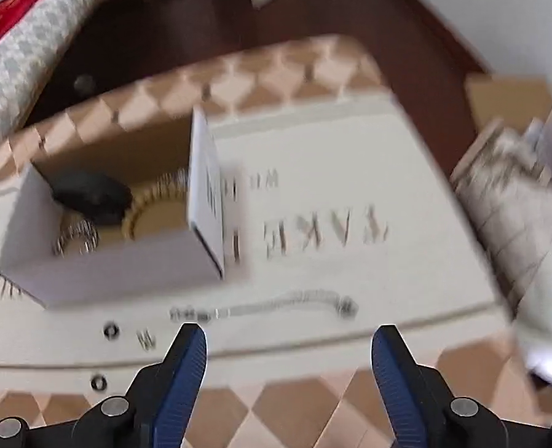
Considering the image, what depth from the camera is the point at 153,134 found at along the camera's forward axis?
0.311 meters

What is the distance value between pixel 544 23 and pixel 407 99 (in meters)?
0.486

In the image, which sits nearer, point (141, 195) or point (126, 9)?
point (141, 195)

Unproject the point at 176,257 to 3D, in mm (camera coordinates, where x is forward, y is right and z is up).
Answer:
(253, -68, -23)

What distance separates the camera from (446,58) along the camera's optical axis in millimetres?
1138

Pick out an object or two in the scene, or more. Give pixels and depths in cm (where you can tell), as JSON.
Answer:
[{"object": "open cardboard box", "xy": [118, 267], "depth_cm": 25.4}, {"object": "small ring", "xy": [110, 330]}, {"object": "silver chain bracelet", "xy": [75, 243]}, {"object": "wooden bead bracelet", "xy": [158, 212]}, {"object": "black case", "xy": [91, 190], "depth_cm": 30.0}, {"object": "silver necklace", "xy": [284, 304]}]

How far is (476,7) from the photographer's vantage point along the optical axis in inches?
35.29

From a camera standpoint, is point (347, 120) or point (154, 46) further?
point (154, 46)

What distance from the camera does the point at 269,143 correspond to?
360 millimetres

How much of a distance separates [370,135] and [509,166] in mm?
410

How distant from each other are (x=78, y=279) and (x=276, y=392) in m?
0.169

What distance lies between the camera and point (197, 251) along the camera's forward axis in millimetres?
250

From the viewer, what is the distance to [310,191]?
0.321m

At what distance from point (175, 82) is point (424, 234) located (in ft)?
1.153

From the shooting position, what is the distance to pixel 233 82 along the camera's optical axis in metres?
0.427

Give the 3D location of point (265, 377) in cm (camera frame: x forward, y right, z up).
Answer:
(24.1, -0.8, -10.3)

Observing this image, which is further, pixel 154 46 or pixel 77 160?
pixel 154 46

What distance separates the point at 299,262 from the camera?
0.285 m
